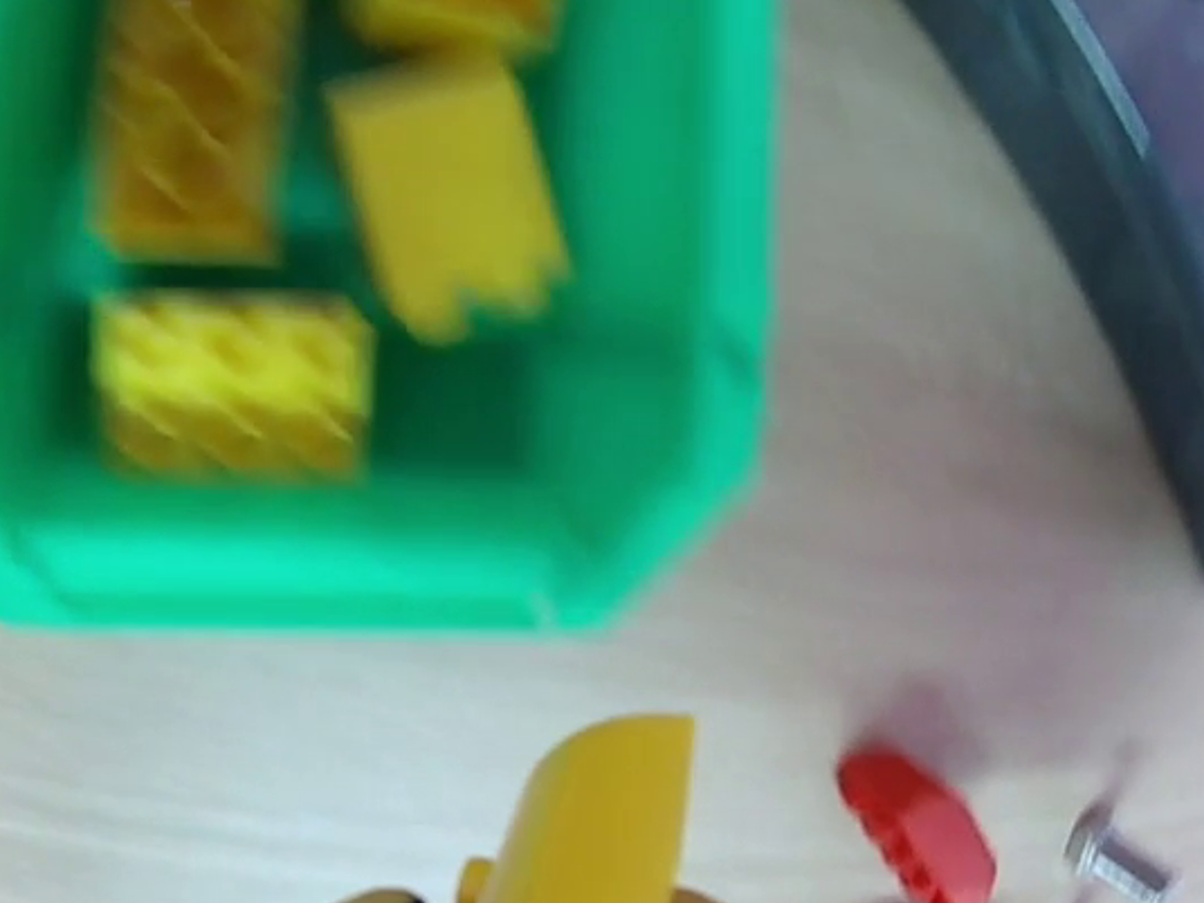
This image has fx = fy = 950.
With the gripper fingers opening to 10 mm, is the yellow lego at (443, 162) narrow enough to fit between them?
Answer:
no
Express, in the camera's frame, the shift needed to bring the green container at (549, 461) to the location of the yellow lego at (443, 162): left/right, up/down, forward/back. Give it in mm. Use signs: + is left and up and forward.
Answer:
[19, 50, -32]
